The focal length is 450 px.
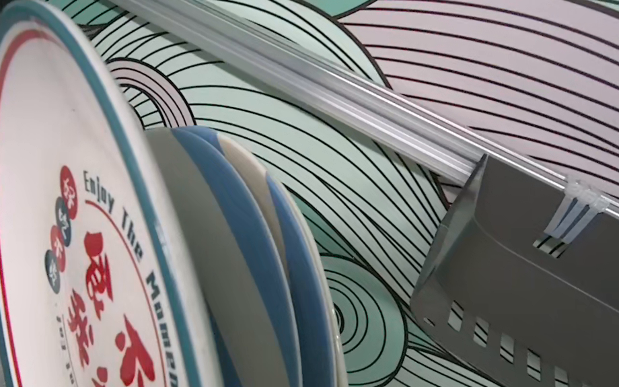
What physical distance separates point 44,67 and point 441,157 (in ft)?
0.90

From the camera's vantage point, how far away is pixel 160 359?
0.395 feet

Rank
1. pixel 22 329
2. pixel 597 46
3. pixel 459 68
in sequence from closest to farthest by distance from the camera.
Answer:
1. pixel 22 329
2. pixel 597 46
3. pixel 459 68

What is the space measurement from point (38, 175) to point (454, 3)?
0.29 m

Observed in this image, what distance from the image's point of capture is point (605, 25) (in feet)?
1.05

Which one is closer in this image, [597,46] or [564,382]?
[564,382]

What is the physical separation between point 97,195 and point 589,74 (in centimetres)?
31.9

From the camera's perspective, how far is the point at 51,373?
18.7 cm

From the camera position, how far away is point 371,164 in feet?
1.31

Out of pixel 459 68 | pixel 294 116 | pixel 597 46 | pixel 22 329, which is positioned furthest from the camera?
pixel 294 116

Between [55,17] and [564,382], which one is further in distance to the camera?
[564,382]

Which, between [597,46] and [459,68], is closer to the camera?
[597,46]

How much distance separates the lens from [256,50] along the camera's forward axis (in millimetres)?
368

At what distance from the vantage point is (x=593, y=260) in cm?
32.5

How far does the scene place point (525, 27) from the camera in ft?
1.10

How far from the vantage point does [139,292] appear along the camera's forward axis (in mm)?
124

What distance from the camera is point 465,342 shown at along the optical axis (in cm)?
25.0

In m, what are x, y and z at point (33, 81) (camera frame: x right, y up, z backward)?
(-0.089, 0.034, -0.134)

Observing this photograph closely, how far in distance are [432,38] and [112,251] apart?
0.959 ft

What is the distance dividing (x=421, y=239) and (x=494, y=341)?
164 mm

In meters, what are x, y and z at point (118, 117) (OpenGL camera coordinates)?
(-0.033, 0.012, -0.074)

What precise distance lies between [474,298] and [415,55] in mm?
191

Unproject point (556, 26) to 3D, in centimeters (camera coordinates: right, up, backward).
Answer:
(15.2, 9.9, -33.0)
